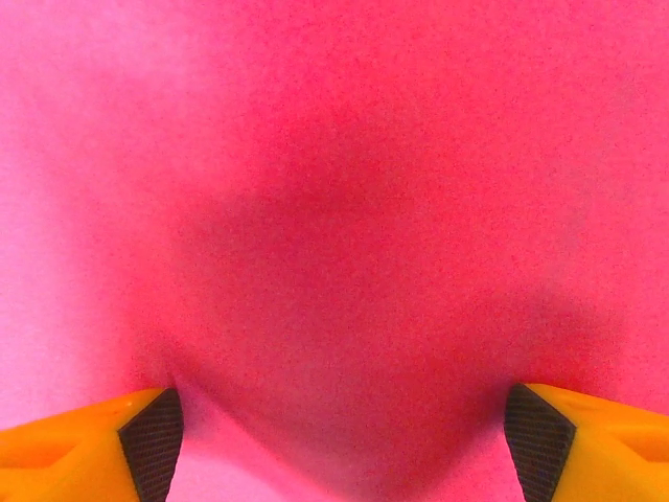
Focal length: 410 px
How far do you reckon point [256, 304] is from point [646, 232] in cm? 8.1 centimeters.
If you stretched a string from point [429, 403] straight to point [339, 234], how long would it be in cm? 4.3 centimeters.
Range to point [646, 232] in cm? 8.2 centimeters.
Would you say point [429, 403] lies more than 20 centimeters from where the camera is? Write 1 for yes and 0 for no. 0
Tell me the distance between the camera and point [339, 234]. (Unit: cm) 8.3 centimeters.
